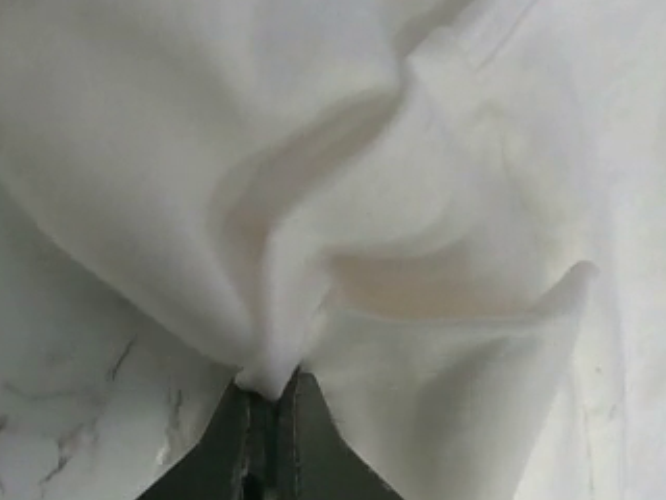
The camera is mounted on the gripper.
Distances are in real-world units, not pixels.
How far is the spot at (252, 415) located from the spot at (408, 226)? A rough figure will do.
~2 inches

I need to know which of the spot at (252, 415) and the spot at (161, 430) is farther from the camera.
the spot at (161, 430)

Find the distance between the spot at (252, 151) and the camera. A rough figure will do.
~6 inches

